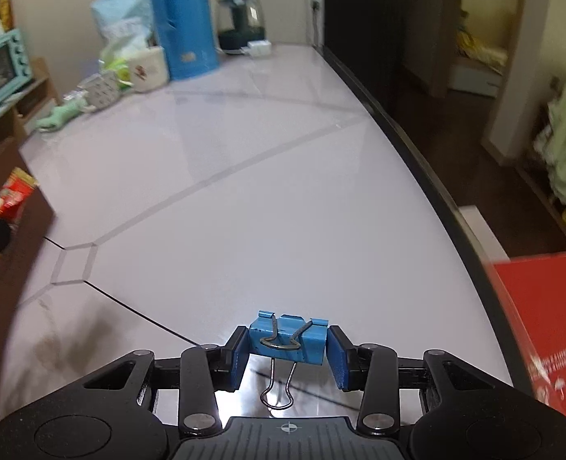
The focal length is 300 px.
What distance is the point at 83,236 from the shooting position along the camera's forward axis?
0.28 meters

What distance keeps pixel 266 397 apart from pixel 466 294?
18.0cm

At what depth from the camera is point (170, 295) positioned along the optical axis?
22.9cm

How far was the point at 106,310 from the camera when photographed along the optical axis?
220 millimetres

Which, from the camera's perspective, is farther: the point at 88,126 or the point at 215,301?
the point at 88,126

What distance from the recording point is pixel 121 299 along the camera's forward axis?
0.23m

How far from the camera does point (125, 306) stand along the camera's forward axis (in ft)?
0.73

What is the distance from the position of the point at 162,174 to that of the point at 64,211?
139 mm

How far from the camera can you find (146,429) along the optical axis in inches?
1.91

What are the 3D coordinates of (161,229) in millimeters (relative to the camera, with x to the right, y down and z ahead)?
(-117, -2, 279)

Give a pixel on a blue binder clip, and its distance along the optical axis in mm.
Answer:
(287, 338), 123 mm

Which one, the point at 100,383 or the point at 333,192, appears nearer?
the point at 100,383

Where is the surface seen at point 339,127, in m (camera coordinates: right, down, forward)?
(0.077, -0.142, 0.398)

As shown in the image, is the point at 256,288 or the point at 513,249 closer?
the point at 256,288

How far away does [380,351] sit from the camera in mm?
85

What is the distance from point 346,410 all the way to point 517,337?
15.3cm

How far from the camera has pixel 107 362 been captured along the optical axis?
0.19 m

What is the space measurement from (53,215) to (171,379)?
1.110 feet
